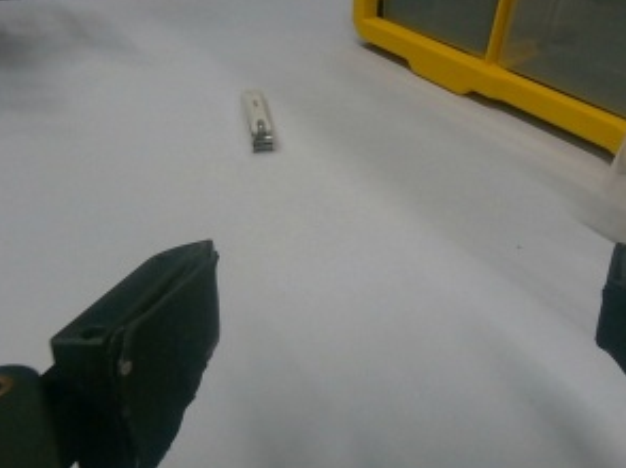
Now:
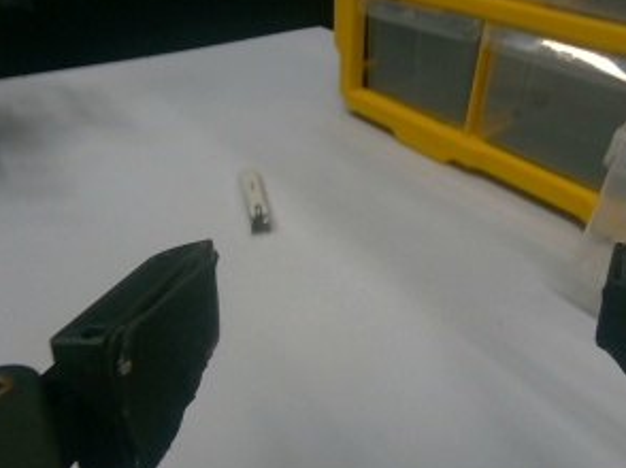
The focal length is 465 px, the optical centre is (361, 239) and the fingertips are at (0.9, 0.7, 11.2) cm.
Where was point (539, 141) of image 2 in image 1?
[568, 69]
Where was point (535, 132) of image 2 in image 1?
[564, 59]
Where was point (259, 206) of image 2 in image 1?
[262, 123]
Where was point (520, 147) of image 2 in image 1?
[547, 77]
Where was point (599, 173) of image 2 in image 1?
out of view
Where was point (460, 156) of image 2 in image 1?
[481, 86]
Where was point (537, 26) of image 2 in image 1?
out of view
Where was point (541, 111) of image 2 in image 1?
[570, 44]
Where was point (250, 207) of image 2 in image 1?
[252, 124]
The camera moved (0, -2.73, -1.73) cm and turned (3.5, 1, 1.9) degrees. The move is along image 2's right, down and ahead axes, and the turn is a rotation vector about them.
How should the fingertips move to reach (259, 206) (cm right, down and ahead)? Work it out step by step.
Same point in image 1: (262, 123)
Lens distortion: small
With the camera's turn undone = (262, 123) rotated by (-3.5, -1, -1.9) degrees = (252, 156)
Disparity in y = 156 - 206 = -50 px
Pixels from centre = 156 - 239 = -83 px
Depth = (focal length × move down - pixels from centre × move ahead) / disparity = (465 × (-2.73) - (-83) × (-1.73)) / (-50) = (-1269.45 - 143.59) / (-50) = -1413.04 / (-50) = 28.3 cm
Right of the camera = (x - centre x) × depth / focal length = (259 - 361) × 28.3 / 465 = -6.2 cm
Down from the camera = (y - centre y) × depth / focal length = (206 - 239) × 28.3 / 465 = -2.0 cm
From the fingertips = (right, down, depth) - fingertips = (-6.2, -2.0, 28.3) - (0.9, 0.7, 11.2) = (-7.1, -2.7, 17.1) cm
Between the fingers? no
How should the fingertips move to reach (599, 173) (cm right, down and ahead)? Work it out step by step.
Same point in image 1: out of view, so can't triangulate
Depth by eye ≈ 28.7 cm
Right of the camera = (x - centre x) × depth / focal length = (599 - 361) × 28.7 / 465 = 14.7 cm
Down from the camera = (y - centre y) × depth / focal length = (173 - 239) × 28.7 / 465 = -4.1 cm
From the fingertips = (right, down, depth) - fingertips = (14.7, -4.1, 28.7) - (0.9, 0.7, 11.2) = (13.8, -4.8, 17.5) cm
Between the fingers? no
